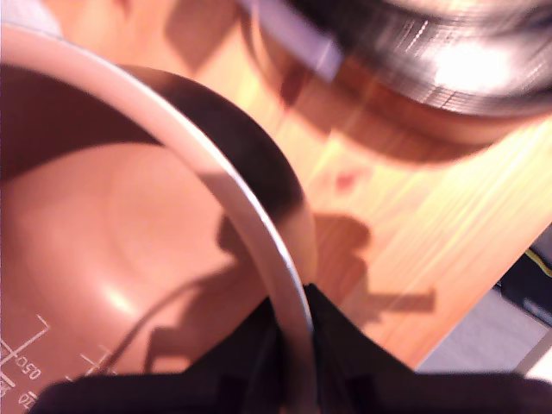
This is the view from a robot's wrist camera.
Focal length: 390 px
How much more distant than the spot at column 497, row 153 is the spot at column 132, row 47? -> 5.4 centimetres
Checking: how far is the spot at column 387, row 144 from my camera right now? -> 35.0 centimetres
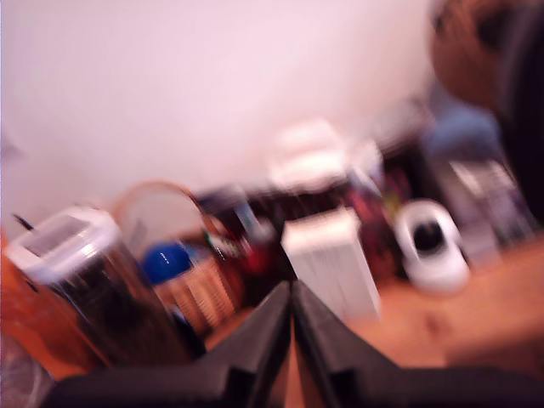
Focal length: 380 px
How much more distant than the basket @ column 199, row 288 is the spot at column 253, row 119? -> 9.8 centimetres
Checking: how far is the spot at column 352, row 34 from my camera right now? -> 57.7 centimetres
